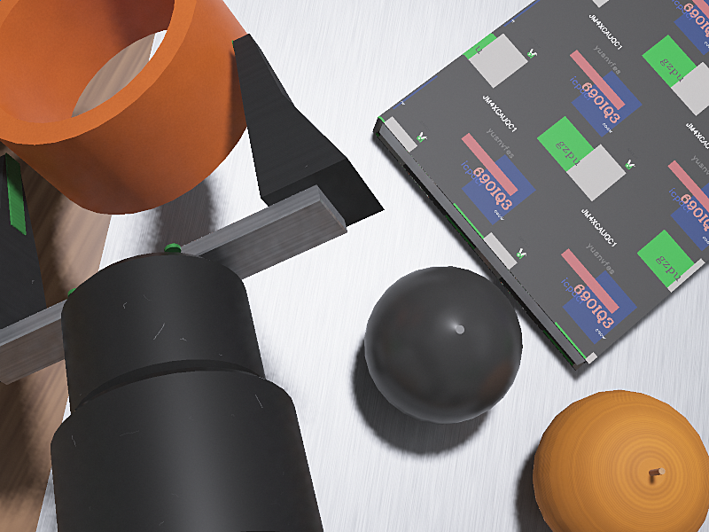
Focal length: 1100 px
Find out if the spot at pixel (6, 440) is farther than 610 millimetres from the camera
no
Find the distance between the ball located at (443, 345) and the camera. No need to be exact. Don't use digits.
four hundred thirty-two millimetres
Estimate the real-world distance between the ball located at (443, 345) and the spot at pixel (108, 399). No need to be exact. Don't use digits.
one hundred seventy-four millimetres
